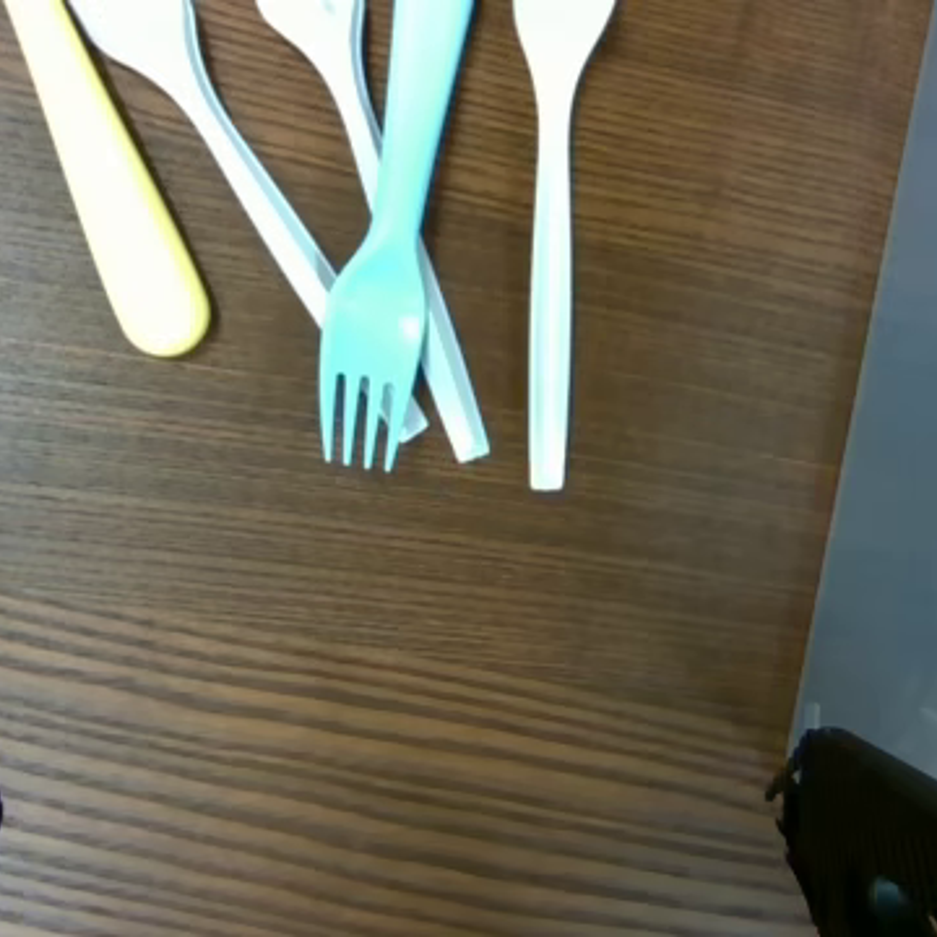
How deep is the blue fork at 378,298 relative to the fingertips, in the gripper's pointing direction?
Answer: Close to 5.3 in.
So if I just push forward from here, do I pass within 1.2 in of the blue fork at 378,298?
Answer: Yes
